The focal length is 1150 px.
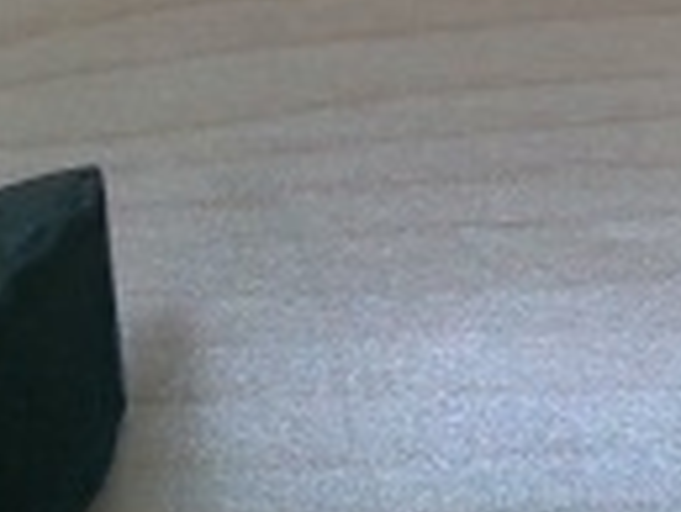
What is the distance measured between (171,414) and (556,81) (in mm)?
50

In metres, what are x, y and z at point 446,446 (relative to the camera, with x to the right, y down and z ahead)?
(0.010, 0.017, 0.102)

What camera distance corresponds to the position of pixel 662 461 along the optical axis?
0.326 feet

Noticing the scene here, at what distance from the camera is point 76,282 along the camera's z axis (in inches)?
3.30

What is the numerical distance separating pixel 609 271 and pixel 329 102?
0.109ft

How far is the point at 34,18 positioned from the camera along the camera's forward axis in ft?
0.410

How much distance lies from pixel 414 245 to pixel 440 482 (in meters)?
0.023

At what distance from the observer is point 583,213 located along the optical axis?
11.0cm

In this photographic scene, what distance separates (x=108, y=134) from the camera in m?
0.118

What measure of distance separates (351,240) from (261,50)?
2.4 centimetres

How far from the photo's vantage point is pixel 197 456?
0.341 feet

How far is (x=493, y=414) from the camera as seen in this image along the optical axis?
0.337 feet

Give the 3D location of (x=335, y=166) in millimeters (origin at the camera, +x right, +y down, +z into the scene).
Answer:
(0, -9, 114)

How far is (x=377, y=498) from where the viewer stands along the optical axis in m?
0.101

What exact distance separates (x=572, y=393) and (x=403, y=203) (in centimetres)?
2.5

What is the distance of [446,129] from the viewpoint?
115mm

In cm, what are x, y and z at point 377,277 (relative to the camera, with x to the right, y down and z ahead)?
(0.4, 0.2, 10.9)
